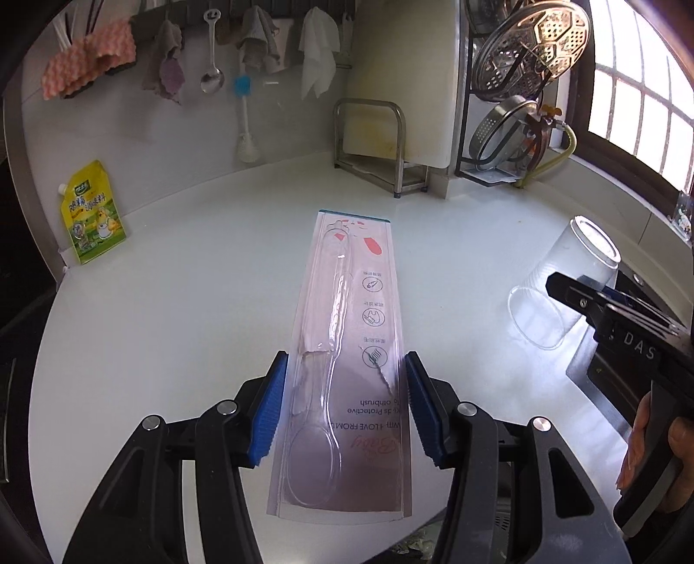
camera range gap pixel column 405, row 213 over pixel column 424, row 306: 147 millimetres
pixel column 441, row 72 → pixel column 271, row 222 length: 355 millimetres
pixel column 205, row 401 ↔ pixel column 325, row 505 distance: 148 millimetres
